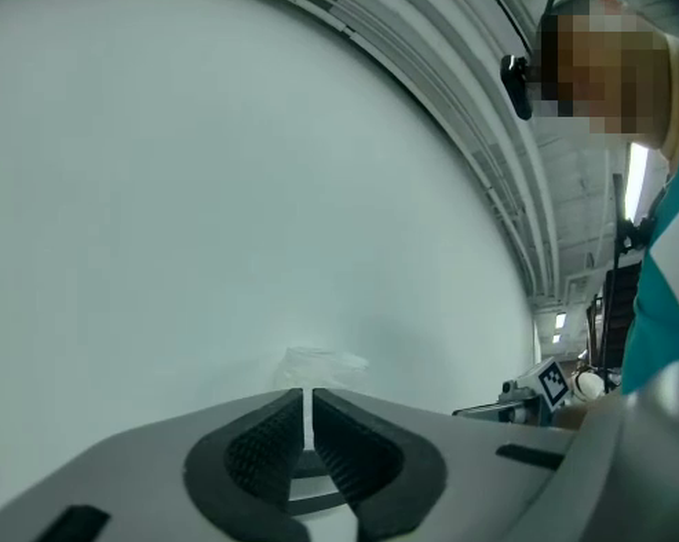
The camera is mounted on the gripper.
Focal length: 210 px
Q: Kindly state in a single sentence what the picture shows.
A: The picture shows a wide-angle view from a gripper facing a pale, plain surface, with a partly visible person and an indoor space with ceiling lights to the right.
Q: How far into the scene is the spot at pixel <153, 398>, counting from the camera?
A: 134 millimetres, roughly.
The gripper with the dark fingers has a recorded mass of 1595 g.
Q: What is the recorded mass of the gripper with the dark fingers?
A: The recorded mass of the gripper is 1595 g.
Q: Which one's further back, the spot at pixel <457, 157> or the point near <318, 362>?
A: I think the spot at pixel <457, 157>.
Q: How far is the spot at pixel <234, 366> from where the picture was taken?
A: That's 198 millimetres.
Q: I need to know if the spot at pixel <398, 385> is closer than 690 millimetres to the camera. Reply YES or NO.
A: YES
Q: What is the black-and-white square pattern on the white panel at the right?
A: A fiducial marker
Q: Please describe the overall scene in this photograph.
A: A gripper with dark, textured fingers is at the bottom of the view, in front of a large, plain, pale surface with a translucent whitish object near the fingertips. On the right, a person in a teal and white top is partly visible, with the face pixelated, and a second device bearing a black-and-white square marker is nearby. Pipes and bright ceiling lights can be seen in the indoor space beyond.
